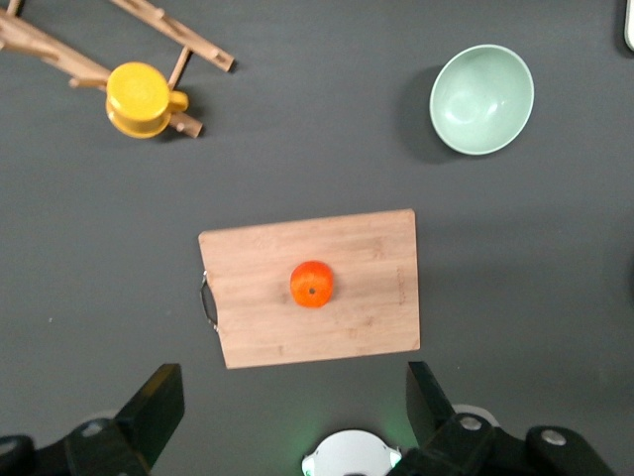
Question: Would 'it's to the left of the orange at pixel (311,278)' be a correct hint for locating the yellow cup in this photo?
Answer: Yes

Question: If the two objects switched spots, which would shift right in the camera's view, the orange at pixel (311,278) or the yellow cup?
Answer: The yellow cup

Question: Does a band rising from the image's bottom edge touch the orange at pixel (311,278) before it touches the yellow cup?
Answer: Yes

Question: If a gripper can open just wide enough to grasp the orange at pixel (311,278), can it open wide enough to grasp the bowl at pixel (482,91)?
Answer: No

Question: Swinging the camera to the right, is the bowl at pixel (482,91) lost from view later or earlier than the middle of the current shot?
Answer: Later

Question: The bowl at pixel (482,91) should sit in the middle of the final image. Adding canvas is not allowed, only trimming: which side, right or left?
Answer: Left

